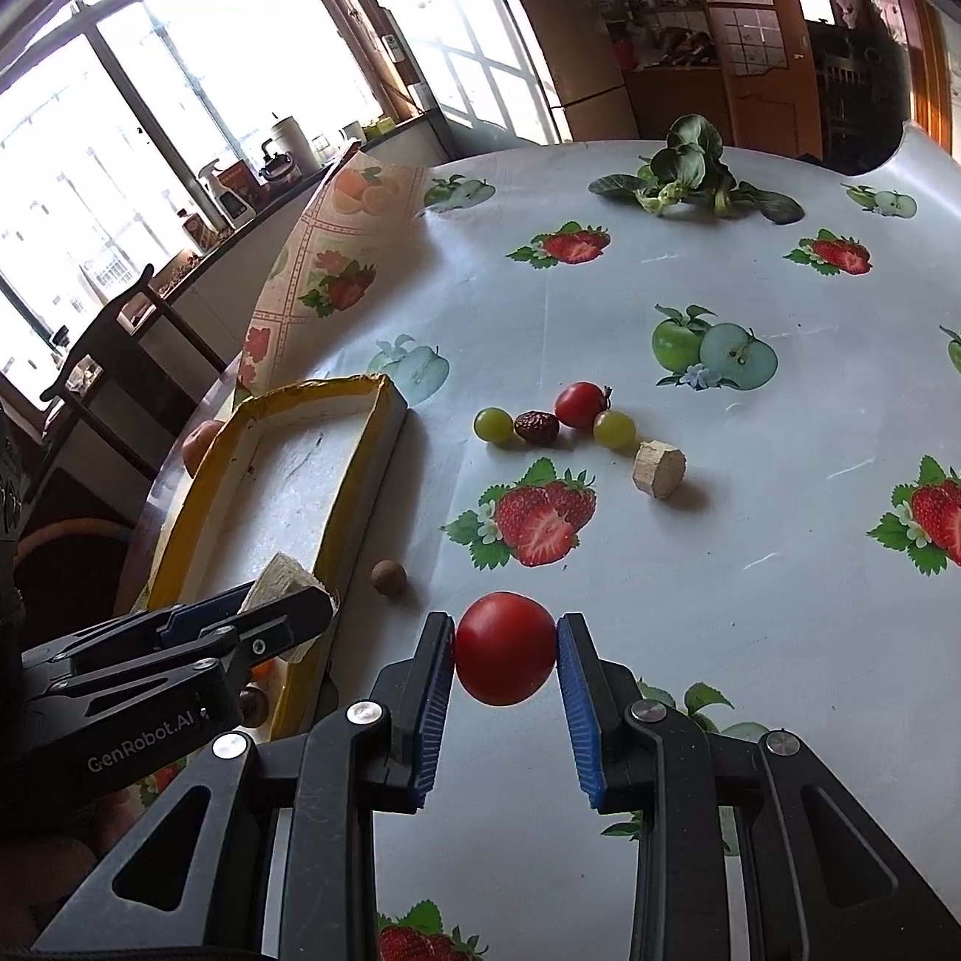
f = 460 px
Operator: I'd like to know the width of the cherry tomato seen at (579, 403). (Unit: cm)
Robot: Maybe 3.1cm.
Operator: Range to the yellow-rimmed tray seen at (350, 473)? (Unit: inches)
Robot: I'd estimate 11.2in.
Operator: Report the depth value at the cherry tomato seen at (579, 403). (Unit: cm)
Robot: Somewhere near 27.4cm.
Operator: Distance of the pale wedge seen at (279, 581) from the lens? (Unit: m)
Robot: The depth is 0.162m.
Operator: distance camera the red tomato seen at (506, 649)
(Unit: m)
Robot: Maybe 0.116m.
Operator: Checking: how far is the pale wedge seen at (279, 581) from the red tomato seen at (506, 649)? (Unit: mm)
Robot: I'd say 100mm.
